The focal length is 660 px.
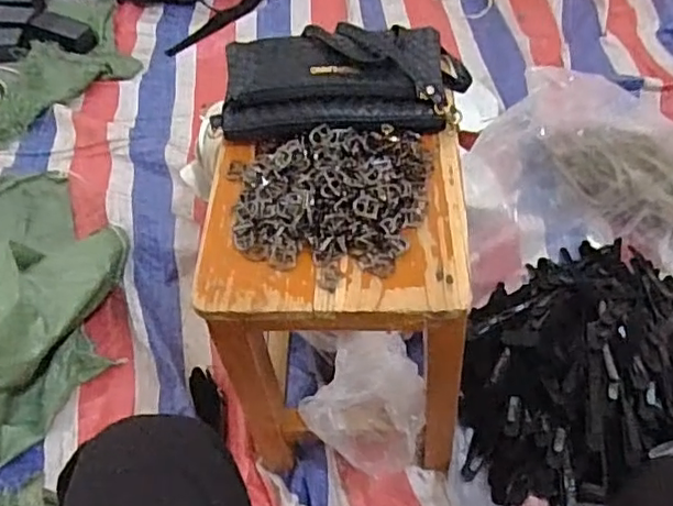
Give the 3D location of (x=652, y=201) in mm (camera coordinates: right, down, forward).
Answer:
(450, -73, 941)

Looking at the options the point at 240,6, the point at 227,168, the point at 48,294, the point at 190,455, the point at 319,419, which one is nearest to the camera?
the point at 190,455

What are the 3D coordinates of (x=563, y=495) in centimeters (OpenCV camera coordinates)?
(26.0, 27.8, 75.8)

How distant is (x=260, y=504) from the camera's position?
2.627ft

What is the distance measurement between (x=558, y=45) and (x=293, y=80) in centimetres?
83.7

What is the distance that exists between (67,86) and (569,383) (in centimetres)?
106.1

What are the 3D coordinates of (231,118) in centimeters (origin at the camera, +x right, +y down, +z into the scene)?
(-9.8, -12.6, 62.1)

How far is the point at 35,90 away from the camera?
129.2 centimetres

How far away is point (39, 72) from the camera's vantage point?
1318mm

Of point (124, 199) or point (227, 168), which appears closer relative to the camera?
point (227, 168)

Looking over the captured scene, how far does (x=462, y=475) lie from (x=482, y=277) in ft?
0.919

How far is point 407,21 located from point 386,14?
0.165 feet

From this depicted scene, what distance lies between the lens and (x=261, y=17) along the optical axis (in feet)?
4.619

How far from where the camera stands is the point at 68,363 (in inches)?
35.94

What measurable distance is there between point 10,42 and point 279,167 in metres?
1.078

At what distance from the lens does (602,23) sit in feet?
4.289

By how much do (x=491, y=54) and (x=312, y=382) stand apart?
2.528 ft

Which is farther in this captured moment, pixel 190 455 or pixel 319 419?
pixel 319 419

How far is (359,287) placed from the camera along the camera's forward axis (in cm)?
52.7

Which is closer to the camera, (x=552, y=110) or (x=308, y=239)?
(x=308, y=239)

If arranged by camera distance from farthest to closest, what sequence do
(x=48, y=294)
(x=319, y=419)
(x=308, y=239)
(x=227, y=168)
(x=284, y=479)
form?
(x=48, y=294) → (x=284, y=479) → (x=319, y=419) → (x=227, y=168) → (x=308, y=239)

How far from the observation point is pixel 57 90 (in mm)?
1290

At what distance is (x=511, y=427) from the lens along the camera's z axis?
31.47 inches
